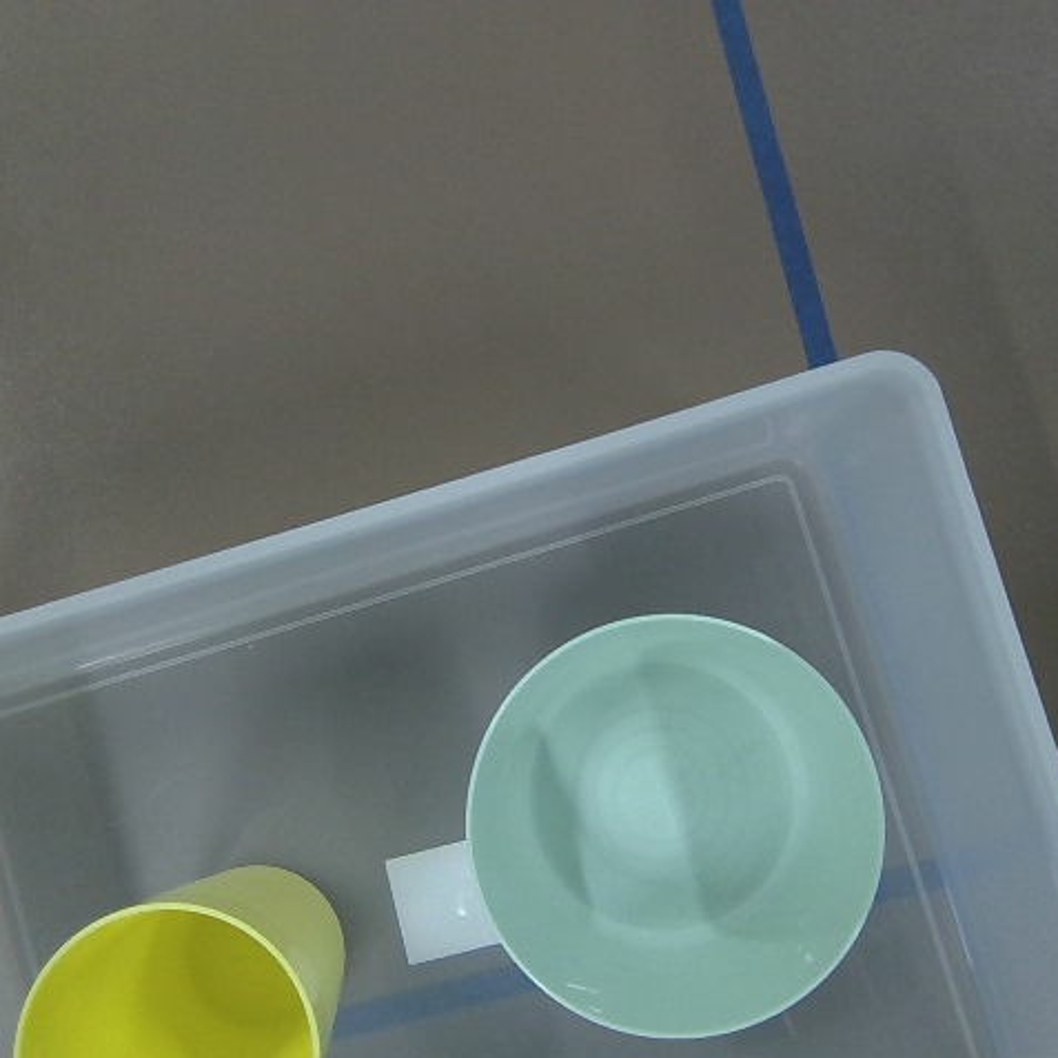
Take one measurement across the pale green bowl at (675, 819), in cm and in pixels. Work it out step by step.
True span ≈ 11.9 cm
Edges: (469, 826), (881, 826)
Span in the image = 881 - 469 = 412 px
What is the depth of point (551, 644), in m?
0.348
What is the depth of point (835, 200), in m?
0.357
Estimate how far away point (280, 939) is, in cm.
27.1
